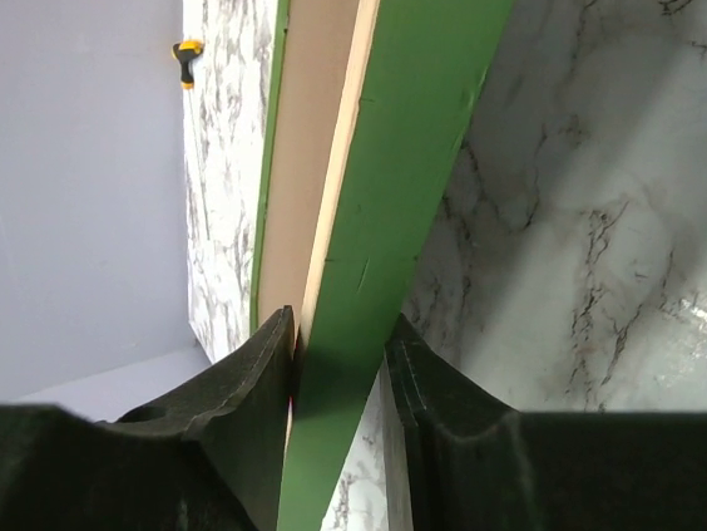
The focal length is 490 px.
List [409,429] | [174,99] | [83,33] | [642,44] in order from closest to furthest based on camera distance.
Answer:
[409,429]
[642,44]
[83,33]
[174,99]

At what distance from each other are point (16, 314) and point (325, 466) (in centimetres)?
75.1

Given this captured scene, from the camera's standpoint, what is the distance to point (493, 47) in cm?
8.1

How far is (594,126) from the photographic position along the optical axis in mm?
215

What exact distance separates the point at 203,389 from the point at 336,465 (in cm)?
7.3

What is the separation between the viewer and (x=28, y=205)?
65.3cm

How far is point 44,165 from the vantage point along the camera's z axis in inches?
25.12

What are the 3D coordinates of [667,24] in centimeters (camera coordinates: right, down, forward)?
(12.1, -9.3, 18.4)

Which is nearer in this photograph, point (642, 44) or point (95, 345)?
point (642, 44)

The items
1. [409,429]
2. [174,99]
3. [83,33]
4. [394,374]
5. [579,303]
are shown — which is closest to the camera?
[409,429]

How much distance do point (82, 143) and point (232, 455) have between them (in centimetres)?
70.0

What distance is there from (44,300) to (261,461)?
2.572ft

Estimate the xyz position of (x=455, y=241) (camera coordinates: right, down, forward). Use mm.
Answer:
(63, -15, 301)

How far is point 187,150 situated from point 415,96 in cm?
68.4

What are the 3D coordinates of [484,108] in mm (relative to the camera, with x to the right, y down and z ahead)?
(71, -85, 263)

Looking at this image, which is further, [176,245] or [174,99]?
[176,245]

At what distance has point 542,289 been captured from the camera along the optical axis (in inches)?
10.08

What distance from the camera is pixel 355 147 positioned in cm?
8.8

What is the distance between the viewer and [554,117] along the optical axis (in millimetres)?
231

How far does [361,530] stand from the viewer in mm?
485

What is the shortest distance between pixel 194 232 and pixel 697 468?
2.539 ft

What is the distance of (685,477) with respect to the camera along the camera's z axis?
0.100ft

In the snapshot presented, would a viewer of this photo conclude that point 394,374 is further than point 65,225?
No
